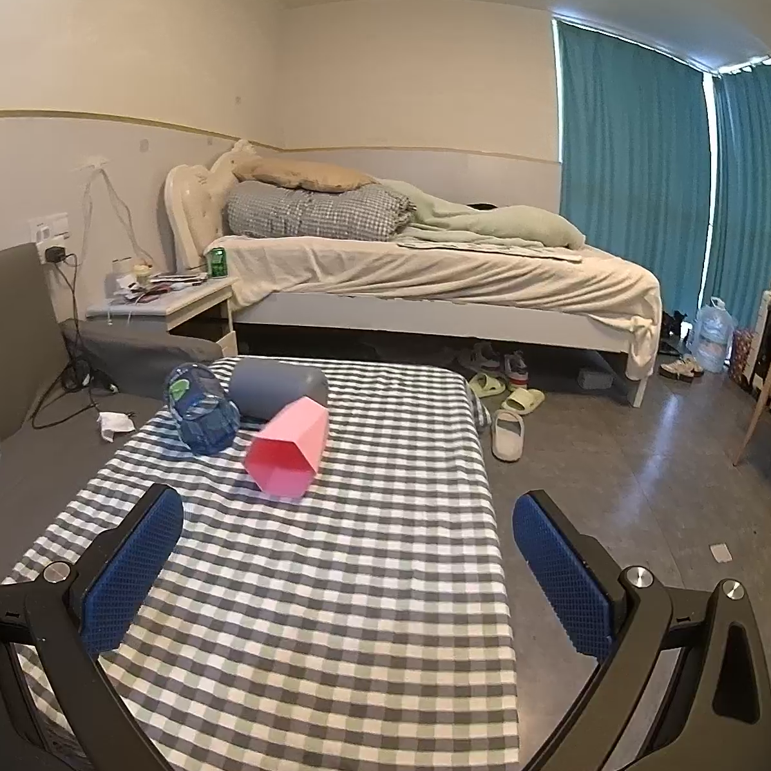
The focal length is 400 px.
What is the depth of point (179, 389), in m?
0.411
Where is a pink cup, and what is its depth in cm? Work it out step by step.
Position in the image: (284, 457)
Opposite edges: (262, 429), (320, 465)
Apparent span = √((320 − 262)² + (465 − 429)²) = 68 px
True span ≈ 5.9 cm
Distance from the camera = focal length × true span ÷ apparent span = 400 × 5.9 ÷ 68 = 34.7 cm
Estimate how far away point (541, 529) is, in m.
0.089
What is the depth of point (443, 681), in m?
0.184
